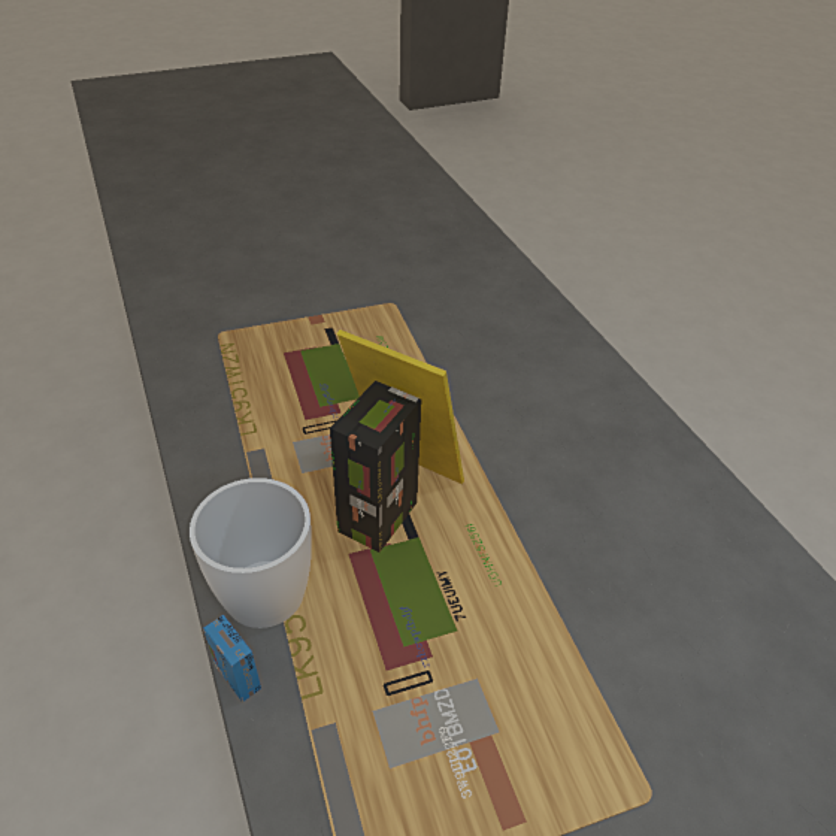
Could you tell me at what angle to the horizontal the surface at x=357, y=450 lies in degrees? around 89°
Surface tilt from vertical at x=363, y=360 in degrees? around 18°
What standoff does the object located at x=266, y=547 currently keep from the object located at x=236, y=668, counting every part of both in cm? around 1.5 centimeters
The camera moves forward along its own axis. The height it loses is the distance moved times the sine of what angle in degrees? around 44°
